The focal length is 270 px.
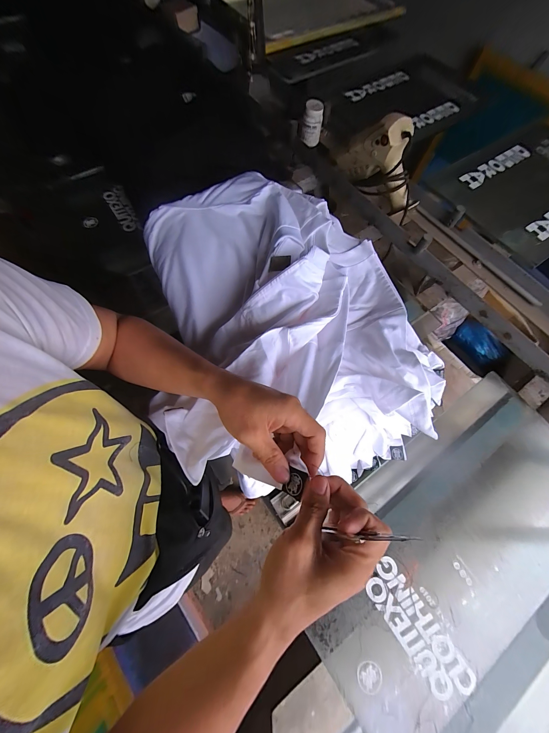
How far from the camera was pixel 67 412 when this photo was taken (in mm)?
251

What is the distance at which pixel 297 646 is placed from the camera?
3.155 feet

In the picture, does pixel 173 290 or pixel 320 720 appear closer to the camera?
pixel 173 290

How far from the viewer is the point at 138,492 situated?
0.346m

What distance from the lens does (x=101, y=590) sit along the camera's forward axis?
0.287m

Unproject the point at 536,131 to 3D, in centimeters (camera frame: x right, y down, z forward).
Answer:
(93.1, -83.2, 94.2)

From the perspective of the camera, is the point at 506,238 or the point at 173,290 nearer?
the point at 173,290

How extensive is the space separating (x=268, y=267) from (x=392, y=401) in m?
0.301

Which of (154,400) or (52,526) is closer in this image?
(52,526)

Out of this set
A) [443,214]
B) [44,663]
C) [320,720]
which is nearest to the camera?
[44,663]

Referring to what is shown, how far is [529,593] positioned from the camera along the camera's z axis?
44.6 cm

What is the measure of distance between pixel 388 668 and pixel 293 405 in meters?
0.465

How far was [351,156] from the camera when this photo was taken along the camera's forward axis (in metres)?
0.785

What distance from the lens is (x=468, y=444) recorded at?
21.19 inches

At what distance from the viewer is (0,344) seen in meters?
0.202

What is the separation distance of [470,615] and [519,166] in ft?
4.276

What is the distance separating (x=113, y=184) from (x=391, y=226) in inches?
32.53

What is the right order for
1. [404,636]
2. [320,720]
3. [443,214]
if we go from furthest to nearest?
[320,720] → [443,214] → [404,636]

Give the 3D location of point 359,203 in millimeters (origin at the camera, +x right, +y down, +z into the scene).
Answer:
(277, -528, 861)

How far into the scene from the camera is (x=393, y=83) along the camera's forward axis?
122.7 centimetres

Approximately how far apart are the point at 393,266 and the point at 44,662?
103.7cm

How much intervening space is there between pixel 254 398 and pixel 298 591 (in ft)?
0.515

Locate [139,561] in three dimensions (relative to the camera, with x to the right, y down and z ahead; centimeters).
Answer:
(-17.4, 25.1, 34.2)
